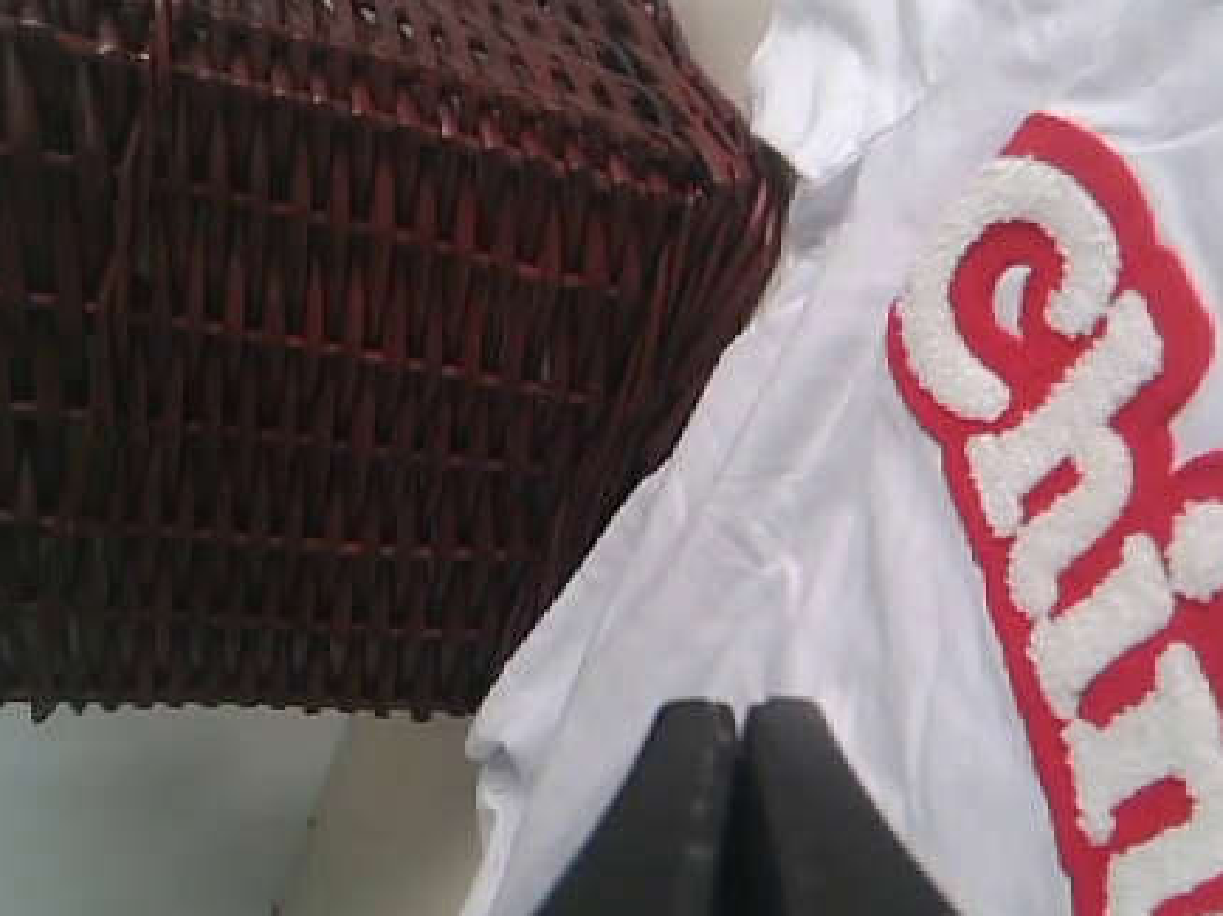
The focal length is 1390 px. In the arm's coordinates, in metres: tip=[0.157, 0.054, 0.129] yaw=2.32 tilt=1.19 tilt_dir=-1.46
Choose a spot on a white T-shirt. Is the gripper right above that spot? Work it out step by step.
White T-shirt: pixel (1176, 528)
Where the gripper would land: right of the picture
Gap right in the picture: about -0.097 m
Gap up in the picture: about 0.051 m
Picture right, in the arm's axes = (cos(yaw), sin(yaw)) = (cos(2.32), sin(2.32)) = (-0.681, 0.732)
Picture up, in the arm's axes = (-sin(yaw), cos(yaw)) = (-0.732, -0.681)
Move = gap right * picture right + gap up * picture up = -0.097 * (-0.681, 0.732) + 0.051 * (-0.732, -0.681) = (0.029, -0.106) m
Target = tip + move = (0.157, 0.054) + (0.029, -0.106) = (0.186, -0.052) m
Length of the move = sqrt(0.029^2 + (-0.106)^2) = 0.110 m
Lined up (within 0.02 m)? 0.110 >= 0.02, so no
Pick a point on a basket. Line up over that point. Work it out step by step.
Basket: pixel (305, 238)
Where the gripper would land: right of the picture
Gap right in the picture: about -0.319 m
Gap up in the picture: about 0.160 m
Picture right, in the arm's axes = (cos(yaw), sin(yaw)) = (cos(2.32), sin(2.32)) = (-0.681, 0.732)
Picture up, in the arm's axes = (-sin(yaw), cos(yaw)) = (-0.732, -0.681)
Move = gap right * picture right + gap up * picture up = -0.319 * (-0.681, 0.732) + 0.160 * (-0.732, -0.681) = (0.100, -0.342) m
Target = tip + move = (0.157, 0.054) + (0.100, -0.342) = (0.257, -0.288) m
Length of the move = sqrt(0.100^2 + (-0.342)^2) = 0.356 m
Already lined up (within 0.02 m)? 0.356 >= 0.02, so no
